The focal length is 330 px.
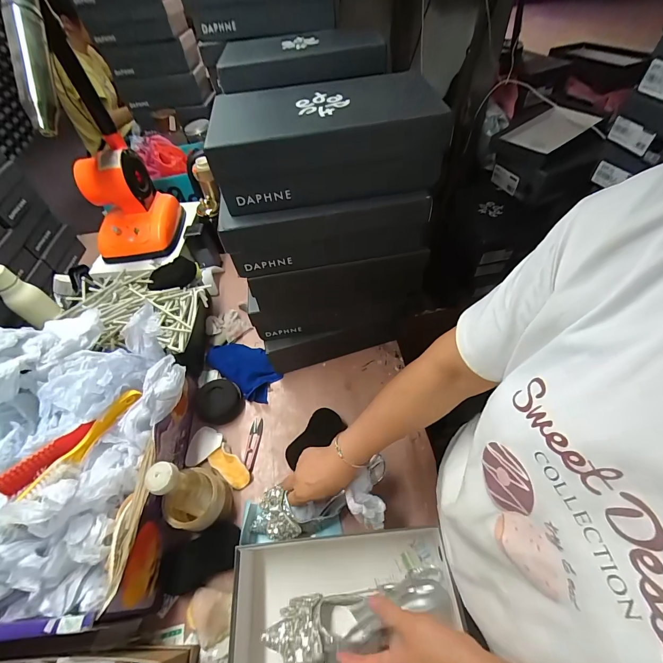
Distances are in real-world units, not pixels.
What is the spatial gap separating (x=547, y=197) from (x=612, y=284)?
86.5 centimetres

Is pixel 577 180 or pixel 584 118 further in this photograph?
pixel 584 118

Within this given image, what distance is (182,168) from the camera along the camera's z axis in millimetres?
965

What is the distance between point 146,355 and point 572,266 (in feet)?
2.010

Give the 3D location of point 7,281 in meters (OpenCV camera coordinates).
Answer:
(-0.652, -0.101, 0.660)

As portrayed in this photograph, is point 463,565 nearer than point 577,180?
Yes

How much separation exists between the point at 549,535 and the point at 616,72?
1.531 meters

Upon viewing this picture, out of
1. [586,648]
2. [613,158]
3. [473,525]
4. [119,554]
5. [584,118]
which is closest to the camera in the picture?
[586,648]

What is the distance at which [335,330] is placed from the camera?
2.229 feet

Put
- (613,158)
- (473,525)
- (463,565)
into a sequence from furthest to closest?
(613,158) > (463,565) > (473,525)

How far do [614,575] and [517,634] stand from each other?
0.158 m

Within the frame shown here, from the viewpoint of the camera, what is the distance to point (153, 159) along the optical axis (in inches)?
39.33

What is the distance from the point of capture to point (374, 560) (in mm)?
527

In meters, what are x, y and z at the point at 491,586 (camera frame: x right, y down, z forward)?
(0.158, 0.252, 0.323)

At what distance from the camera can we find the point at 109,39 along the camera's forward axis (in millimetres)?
1016

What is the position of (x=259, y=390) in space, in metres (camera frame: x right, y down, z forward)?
(-0.155, 0.127, 0.706)

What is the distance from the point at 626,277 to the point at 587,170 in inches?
34.75

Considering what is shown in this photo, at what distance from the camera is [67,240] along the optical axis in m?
0.969

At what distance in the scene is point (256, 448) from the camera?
0.640 m

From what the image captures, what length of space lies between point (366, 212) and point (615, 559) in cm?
41.5

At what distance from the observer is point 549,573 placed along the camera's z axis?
231 millimetres

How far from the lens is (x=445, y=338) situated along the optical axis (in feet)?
1.321

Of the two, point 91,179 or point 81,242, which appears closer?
point 91,179
